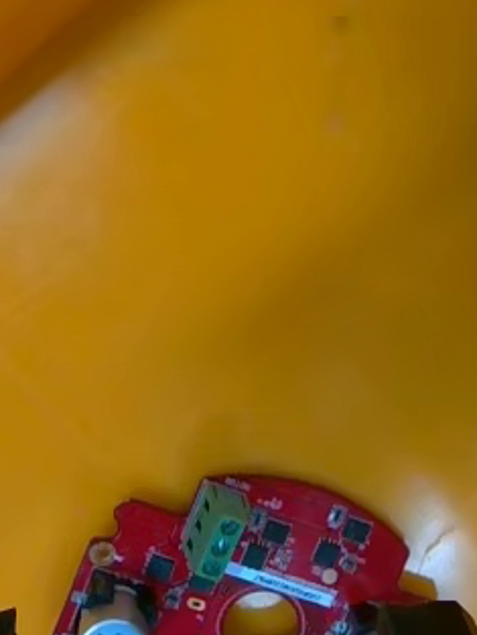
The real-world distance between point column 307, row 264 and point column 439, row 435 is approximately 2.1 in.
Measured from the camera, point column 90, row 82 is 6.1 in away.
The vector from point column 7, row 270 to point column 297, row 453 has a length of 3.1 in.
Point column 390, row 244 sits 6.8 in from the camera.
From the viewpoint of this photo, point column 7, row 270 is 6.7 in away.
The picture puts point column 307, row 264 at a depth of 6.8 in.
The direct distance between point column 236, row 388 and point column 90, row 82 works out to 2.9 in.
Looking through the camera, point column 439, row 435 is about 7.5 in away.
